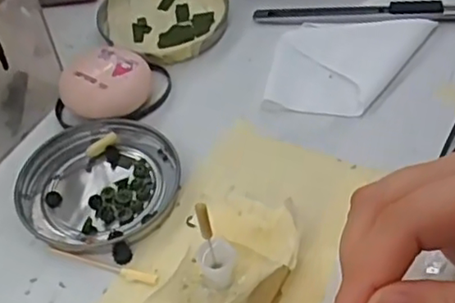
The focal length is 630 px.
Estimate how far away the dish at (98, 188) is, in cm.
31.9
